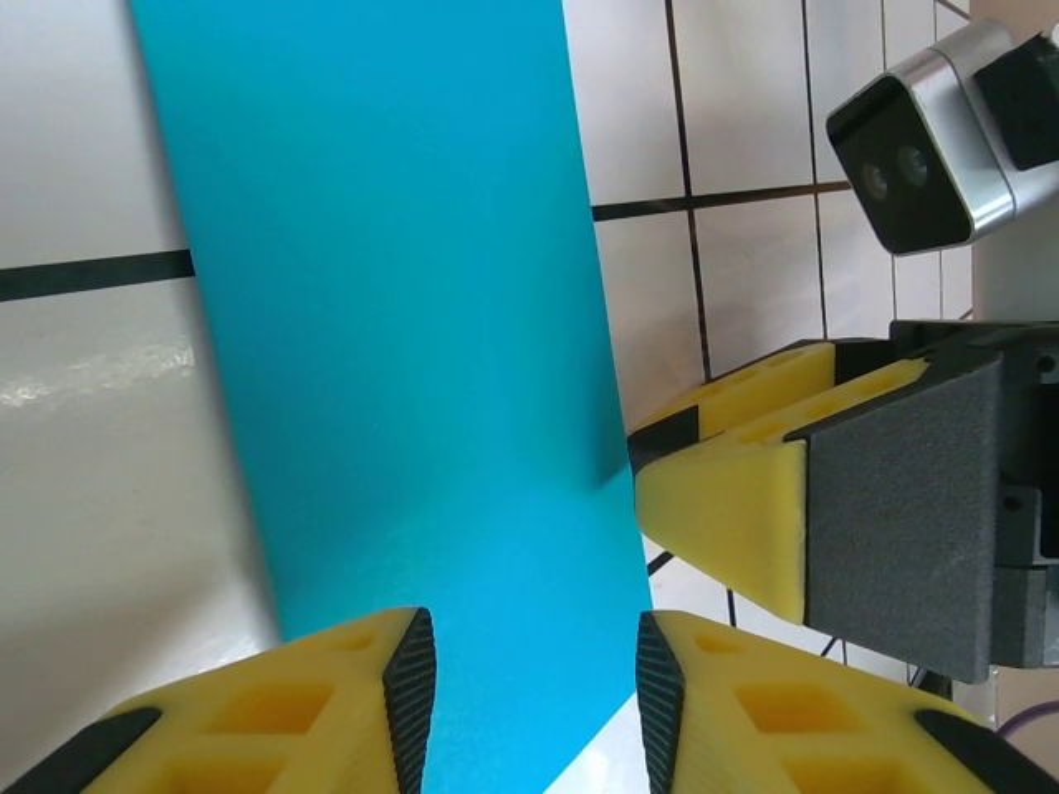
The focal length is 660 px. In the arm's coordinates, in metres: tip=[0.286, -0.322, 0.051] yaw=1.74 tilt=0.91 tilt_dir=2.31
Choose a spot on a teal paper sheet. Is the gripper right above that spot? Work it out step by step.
Teal paper sheet: pixel (376, 156)
Spot straight below the gripper: (374, 582)
Gap right in the image ~ 0.000 m
Gap up in the image ~ 0.078 m
Image right, in the arm's axes = (cos(yaw), sin(yaw)) = (cos(1.74), sin(1.74)) = (-0.168, 0.986)
Image up, in the arm's axes = (-sin(yaw), cos(yaw)) = (-0.986, -0.168)
Move = gap right * image right + gap up * image up = 0.000 * (-0.168, 0.986) + 0.078 * (-0.986, -0.168) = (-0.077, -0.013) m
Goal = tip + move = (0.286, -0.322) + (-0.077, -0.013) = (0.209, -0.335) m
Distance to move = sqrt((-0.077)**2 + (-0.013)**2) = 0.078 m
Lined up (within 0.02 m)? 0.078 >= 0.02, so no
